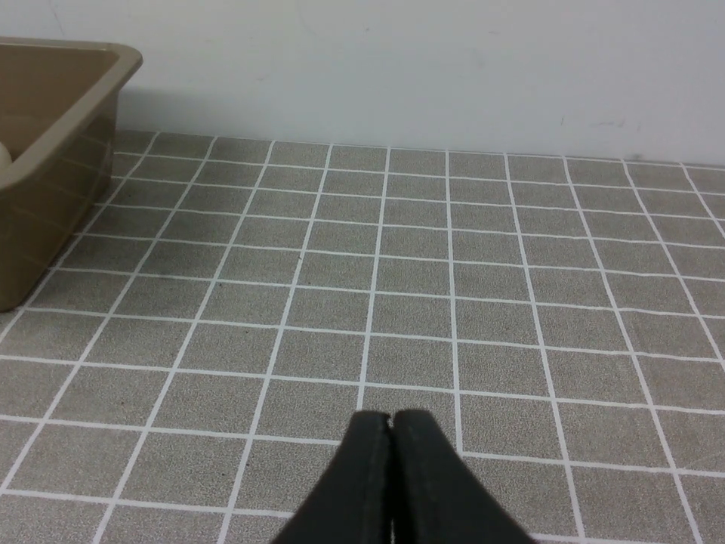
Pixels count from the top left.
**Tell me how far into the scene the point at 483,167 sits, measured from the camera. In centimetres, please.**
55.9 centimetres

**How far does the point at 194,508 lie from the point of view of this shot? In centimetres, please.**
28.9 centimetres

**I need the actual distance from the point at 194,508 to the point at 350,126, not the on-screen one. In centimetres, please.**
36.5 centimetres

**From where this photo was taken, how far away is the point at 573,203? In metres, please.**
0.513 metres

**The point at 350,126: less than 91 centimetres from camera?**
Yes

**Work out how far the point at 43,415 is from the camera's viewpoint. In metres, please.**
0.328 metres

